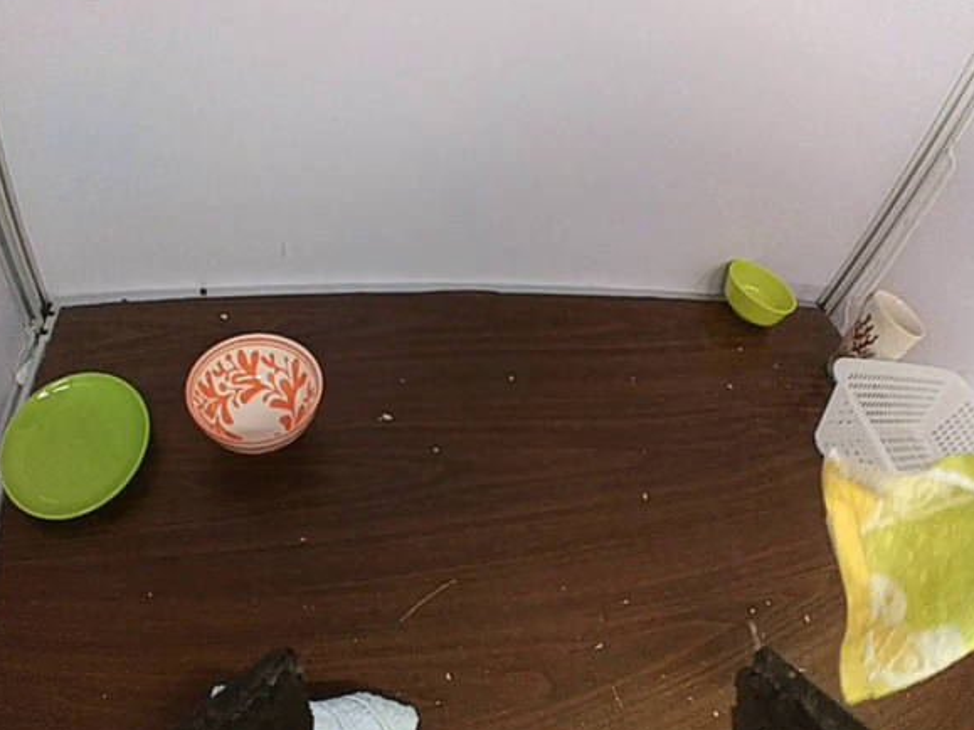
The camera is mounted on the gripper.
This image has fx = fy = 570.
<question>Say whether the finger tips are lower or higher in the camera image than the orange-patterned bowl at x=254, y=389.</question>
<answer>lower</answer>
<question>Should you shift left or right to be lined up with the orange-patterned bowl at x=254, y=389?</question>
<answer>left</answer>
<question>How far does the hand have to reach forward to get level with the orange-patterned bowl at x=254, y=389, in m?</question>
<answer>about 0.360 meters</answer>
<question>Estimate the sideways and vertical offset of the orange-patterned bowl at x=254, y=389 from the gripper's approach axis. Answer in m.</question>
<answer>left by 0.237 meters / down by 0.101 meters</answer>
